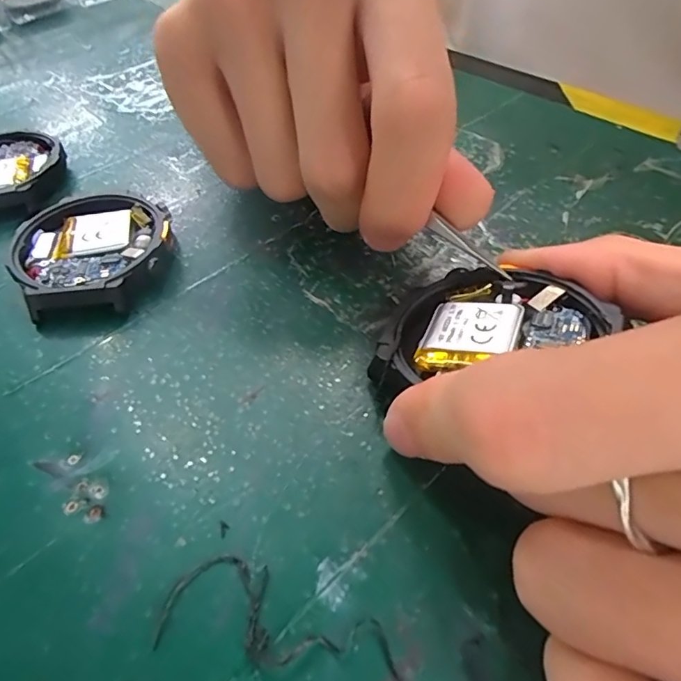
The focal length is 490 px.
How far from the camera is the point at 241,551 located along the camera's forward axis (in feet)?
0.333

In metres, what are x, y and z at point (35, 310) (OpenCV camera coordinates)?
(-0.088, -0.009, 0.135)

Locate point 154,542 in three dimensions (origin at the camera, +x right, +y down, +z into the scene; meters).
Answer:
(-0.039, 0.042, 0.102)

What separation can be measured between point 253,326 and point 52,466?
2.39 inches

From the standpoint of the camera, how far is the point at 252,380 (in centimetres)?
12.8

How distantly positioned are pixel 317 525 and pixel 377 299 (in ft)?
0.220

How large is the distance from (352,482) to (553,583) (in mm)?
44

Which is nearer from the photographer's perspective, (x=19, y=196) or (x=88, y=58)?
(x=19, y=196)

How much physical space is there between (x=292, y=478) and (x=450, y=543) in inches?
1.39

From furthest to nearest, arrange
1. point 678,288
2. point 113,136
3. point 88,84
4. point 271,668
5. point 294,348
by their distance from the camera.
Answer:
point 88,84
point 113,136
point 294,348
point 678,288
point 271,668

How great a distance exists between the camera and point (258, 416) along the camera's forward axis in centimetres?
12.1

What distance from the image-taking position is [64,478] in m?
0.109

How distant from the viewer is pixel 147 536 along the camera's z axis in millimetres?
102

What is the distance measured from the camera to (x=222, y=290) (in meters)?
0.149

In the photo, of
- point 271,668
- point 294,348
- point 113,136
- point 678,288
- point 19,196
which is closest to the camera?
point 271,668

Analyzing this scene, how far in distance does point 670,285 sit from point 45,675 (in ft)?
0.475

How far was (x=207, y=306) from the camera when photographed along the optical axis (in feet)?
0.474

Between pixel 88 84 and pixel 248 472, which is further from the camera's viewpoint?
pixel 88 84

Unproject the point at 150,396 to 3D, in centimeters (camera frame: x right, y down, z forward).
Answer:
(-4.9, 1.4, 12.4)

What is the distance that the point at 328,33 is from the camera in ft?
0.380

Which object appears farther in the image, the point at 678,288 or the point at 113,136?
the point at 113,136

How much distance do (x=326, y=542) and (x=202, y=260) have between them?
96 mm

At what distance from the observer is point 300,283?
0.493 ft
